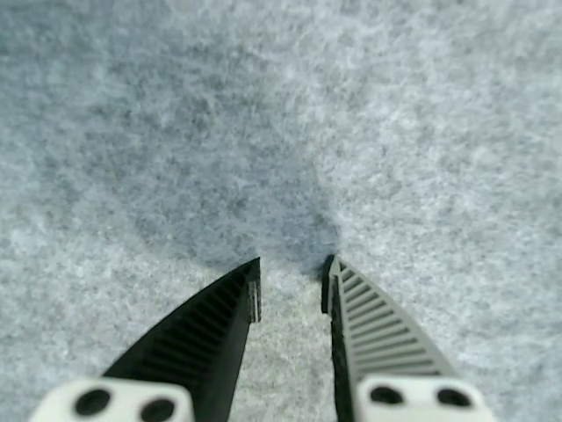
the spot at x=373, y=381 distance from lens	7.6 centimetres
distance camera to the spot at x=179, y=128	10.6 centimetres
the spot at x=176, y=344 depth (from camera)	9.0 centimetres
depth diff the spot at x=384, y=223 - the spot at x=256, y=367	-2.2 centimetres
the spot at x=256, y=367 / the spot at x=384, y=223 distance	6.8 centimetres
